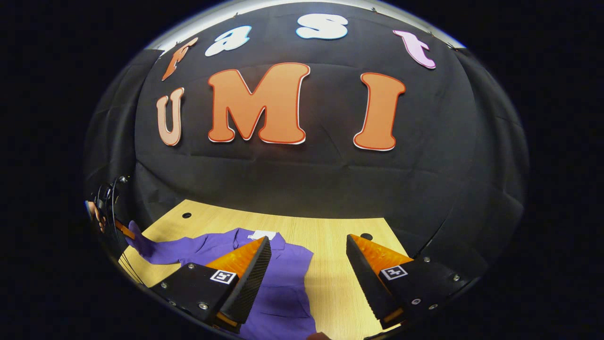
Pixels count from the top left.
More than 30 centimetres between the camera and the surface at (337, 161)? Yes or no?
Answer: Yes.
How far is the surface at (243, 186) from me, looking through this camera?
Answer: 57.9 centimetres.
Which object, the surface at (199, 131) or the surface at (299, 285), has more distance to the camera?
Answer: The surface at (199, 131).
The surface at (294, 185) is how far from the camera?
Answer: 56.1 centimetres.
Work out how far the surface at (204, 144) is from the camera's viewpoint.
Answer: 47.9 centimetres.
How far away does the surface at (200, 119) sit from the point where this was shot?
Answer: 42.5 centimetres.
